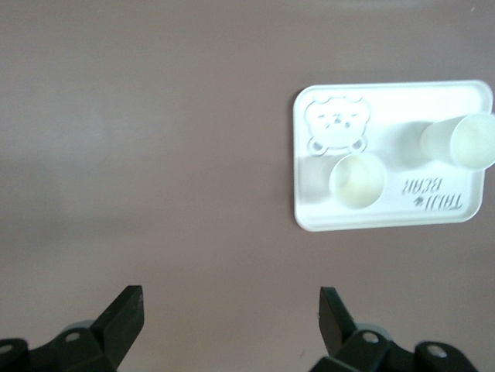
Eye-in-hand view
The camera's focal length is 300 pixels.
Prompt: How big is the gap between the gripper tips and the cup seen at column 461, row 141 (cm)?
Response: 40.9 cm

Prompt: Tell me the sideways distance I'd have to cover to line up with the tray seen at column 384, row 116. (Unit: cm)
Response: 21.6 cm to the right

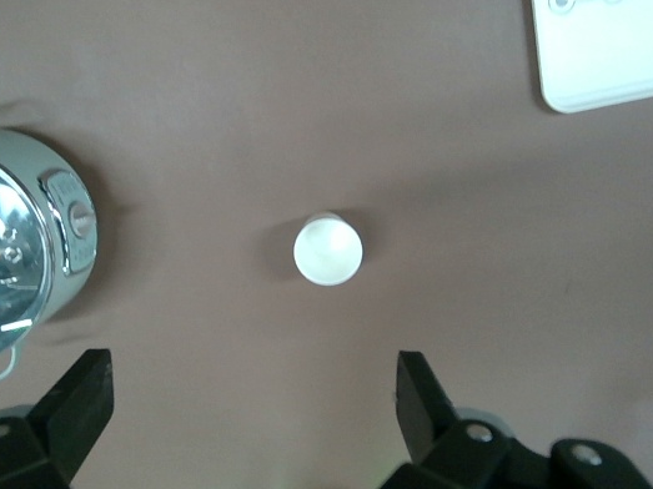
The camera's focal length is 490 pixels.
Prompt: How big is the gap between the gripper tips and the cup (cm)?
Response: 37.9 cm

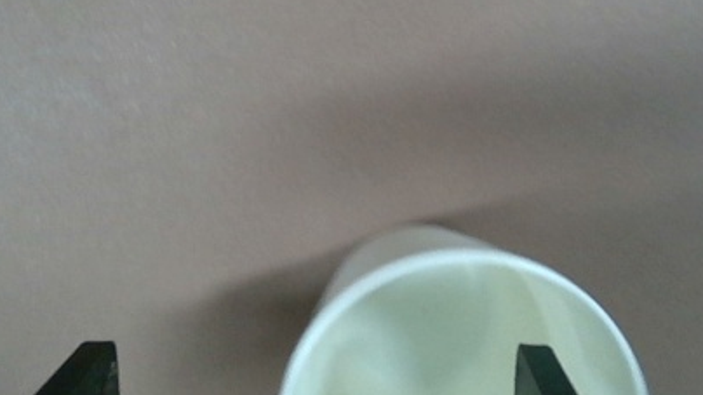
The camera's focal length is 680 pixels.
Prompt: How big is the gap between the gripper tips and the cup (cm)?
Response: 5.8 cm

